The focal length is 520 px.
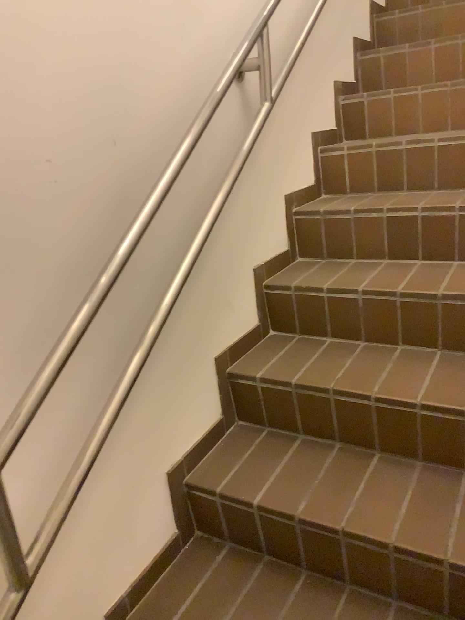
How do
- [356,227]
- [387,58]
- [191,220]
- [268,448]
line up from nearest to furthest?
[191,220] < [268,448] < [356,227] < [387,58]

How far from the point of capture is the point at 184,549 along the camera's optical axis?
4.33 ft

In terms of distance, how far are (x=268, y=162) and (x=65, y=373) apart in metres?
0.97

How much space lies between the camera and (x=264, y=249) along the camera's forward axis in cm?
167

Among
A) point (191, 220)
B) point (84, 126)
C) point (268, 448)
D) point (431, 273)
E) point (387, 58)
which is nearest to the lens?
point (84, 126)

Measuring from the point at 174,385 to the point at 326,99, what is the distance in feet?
4.55

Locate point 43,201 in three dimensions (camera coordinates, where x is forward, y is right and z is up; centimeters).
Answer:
(91, -33, 18)

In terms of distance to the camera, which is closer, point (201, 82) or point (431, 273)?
point (201, 82)

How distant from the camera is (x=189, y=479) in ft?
4.35

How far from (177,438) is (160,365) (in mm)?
213

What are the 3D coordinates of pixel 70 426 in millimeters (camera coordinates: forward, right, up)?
(1003, -314, -240)

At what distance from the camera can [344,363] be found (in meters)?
1.43

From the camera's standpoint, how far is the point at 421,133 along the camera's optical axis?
1.99 meters

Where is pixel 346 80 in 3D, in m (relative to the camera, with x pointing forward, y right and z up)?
(2.21, 0.49, 0.96)

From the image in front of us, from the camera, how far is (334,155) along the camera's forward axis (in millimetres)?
1949

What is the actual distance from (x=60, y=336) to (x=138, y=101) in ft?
1.73

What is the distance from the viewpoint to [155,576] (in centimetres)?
123

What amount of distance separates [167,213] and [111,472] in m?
0.59

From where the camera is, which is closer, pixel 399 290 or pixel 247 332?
pixel 399 290

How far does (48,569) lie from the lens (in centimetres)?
97

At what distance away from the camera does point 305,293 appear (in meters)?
1.62

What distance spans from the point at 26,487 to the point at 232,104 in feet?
3.53

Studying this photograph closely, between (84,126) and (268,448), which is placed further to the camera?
(268,448)
